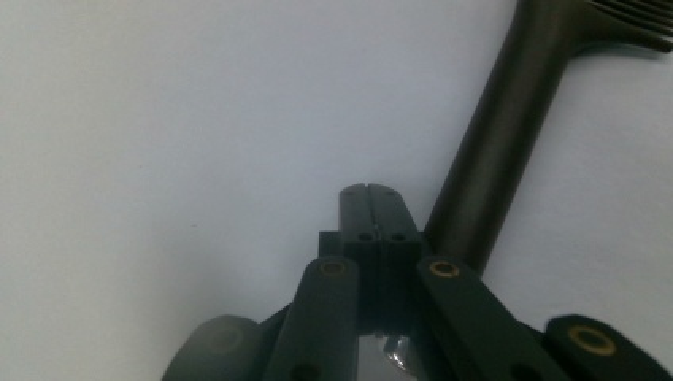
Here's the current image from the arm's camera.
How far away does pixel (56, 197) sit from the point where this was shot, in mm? Approximately 147 millimetres
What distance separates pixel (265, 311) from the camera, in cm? Approximately 12 centimetres
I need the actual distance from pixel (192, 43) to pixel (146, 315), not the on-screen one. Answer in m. Approximately 0.11 metres
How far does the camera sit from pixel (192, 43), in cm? Approximately 14 centimetres
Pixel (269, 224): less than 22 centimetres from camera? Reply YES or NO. YES
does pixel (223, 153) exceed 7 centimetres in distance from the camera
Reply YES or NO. YES
